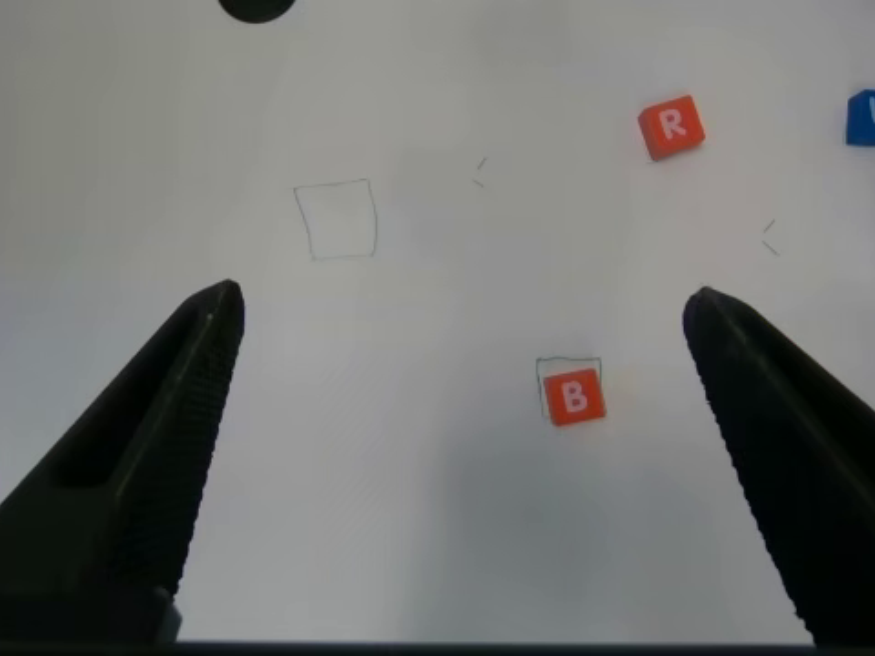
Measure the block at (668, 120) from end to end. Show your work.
Real span ~ 3.2 cm
Edge pixels: (663, 102), (679, 152)
Apparent span = sqrt((679 - 663)**2 + (152 - 102)**2) = 52 px
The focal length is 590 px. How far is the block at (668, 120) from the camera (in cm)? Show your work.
Distance = focal length * real span / apparent span = 590 * 3.2 / 52 = 36.3 cm
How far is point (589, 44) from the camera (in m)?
0.38
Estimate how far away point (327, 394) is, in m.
0.37
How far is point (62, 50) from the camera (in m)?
0.39
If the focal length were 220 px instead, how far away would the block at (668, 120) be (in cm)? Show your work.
Distance = focal length * real span / apparent span = 220 * 3.2 / 52 = 13.5 cm
